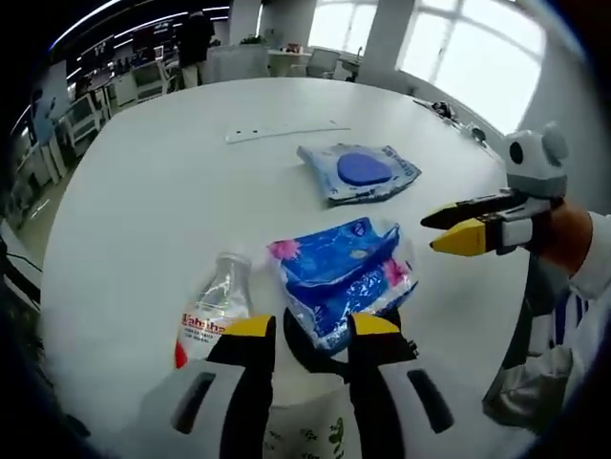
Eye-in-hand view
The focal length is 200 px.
How far is the surface at (243, 95) away from the surface at (180, 280), in cm? Answer: 59.5
How far is the surface at (429, 350) away from the surface at (274, 60), in cm? Answer: 391.4
How far is the surface at (410, 310) away from the surface at (268, 300), in cm? Answer: 15.5
Which one is closer to the lens, the surface at (180, 280) or the surface at (274, 60), in this image? Answer: surface at (180, 280)
